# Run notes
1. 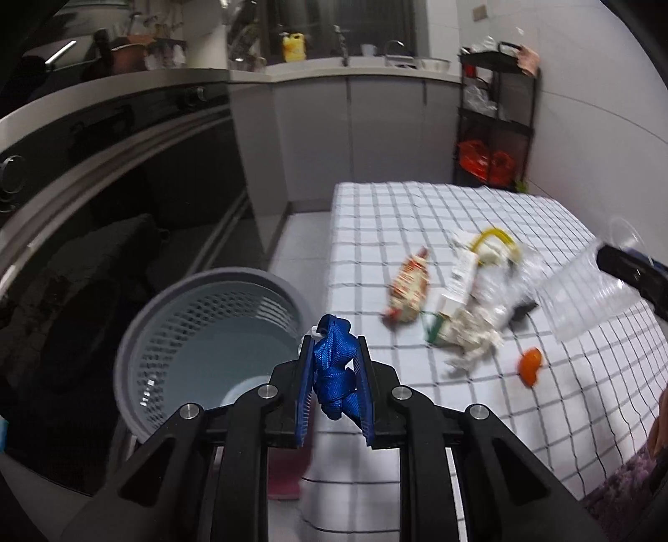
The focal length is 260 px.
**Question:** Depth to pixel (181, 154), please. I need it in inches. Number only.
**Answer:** 16.5

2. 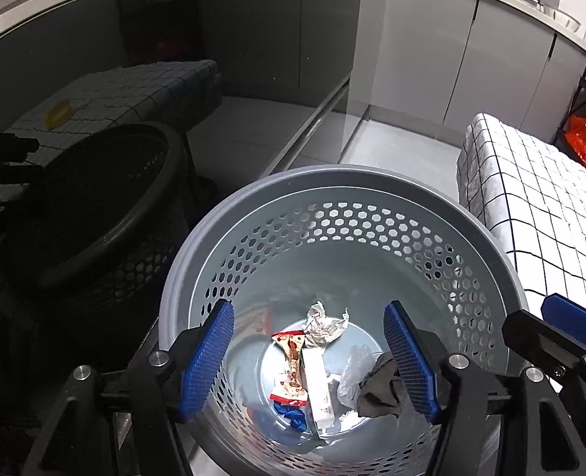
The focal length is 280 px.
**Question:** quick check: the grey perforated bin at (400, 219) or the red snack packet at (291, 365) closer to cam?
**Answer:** grey perforated bin

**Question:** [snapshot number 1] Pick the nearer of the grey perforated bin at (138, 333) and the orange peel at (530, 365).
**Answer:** orange peel

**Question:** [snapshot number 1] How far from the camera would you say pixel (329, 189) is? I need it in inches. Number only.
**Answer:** 51.7

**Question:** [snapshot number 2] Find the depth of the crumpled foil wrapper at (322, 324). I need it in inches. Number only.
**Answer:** 14.9

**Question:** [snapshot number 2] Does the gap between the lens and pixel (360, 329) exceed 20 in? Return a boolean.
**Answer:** False

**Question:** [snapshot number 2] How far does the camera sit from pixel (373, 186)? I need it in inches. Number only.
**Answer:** 9.9

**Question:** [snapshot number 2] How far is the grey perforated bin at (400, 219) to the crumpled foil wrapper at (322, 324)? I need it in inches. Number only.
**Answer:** 7.7

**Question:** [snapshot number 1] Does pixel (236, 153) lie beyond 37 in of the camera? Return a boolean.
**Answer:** False

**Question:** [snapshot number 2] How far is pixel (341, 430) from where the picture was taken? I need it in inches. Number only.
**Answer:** 11.1

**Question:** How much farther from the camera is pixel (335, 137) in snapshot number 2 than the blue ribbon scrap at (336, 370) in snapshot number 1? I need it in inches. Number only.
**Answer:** 23.7

